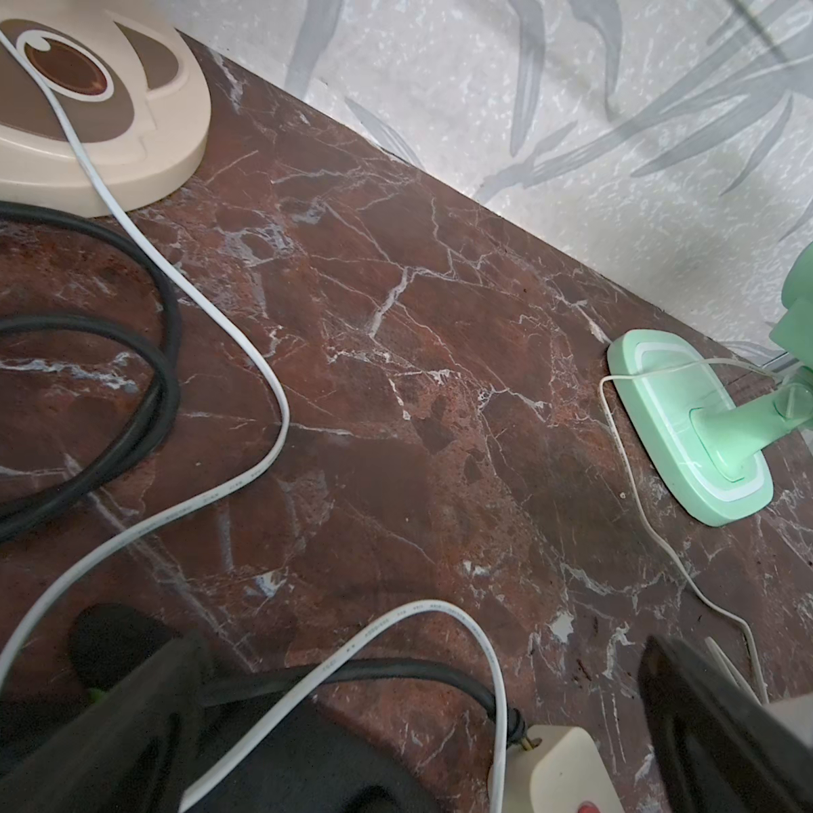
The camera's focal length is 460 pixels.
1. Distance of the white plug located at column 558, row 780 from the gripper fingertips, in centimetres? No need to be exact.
15
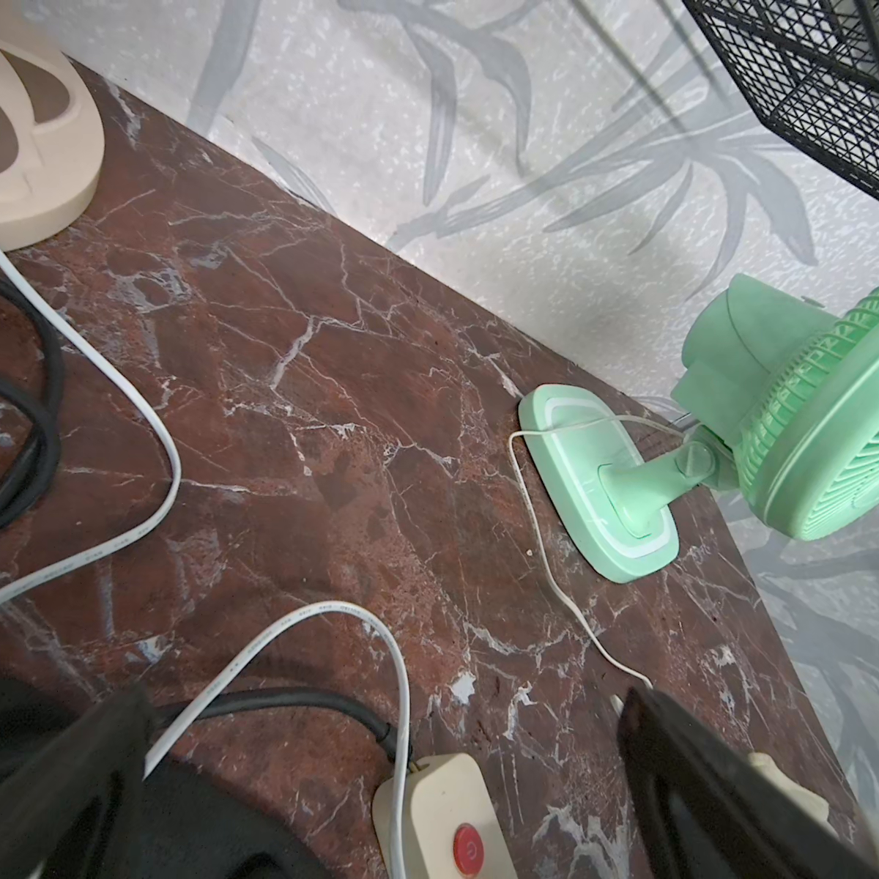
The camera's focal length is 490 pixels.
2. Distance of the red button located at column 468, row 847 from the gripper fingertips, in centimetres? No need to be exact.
16
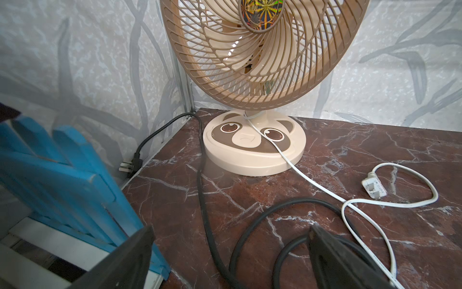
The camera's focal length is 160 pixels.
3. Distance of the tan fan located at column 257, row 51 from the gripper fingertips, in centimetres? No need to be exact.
20
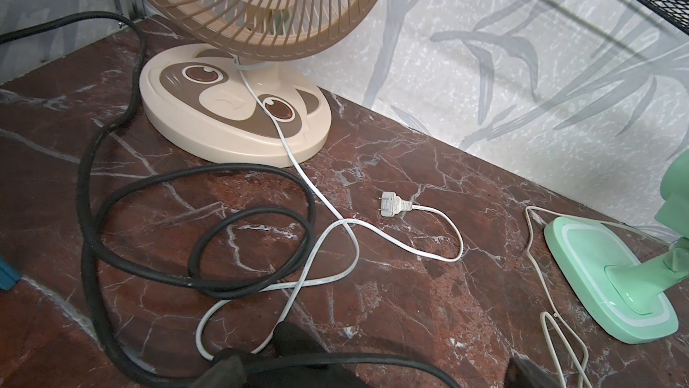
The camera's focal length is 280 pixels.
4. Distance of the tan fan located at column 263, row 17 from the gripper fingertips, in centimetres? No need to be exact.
27
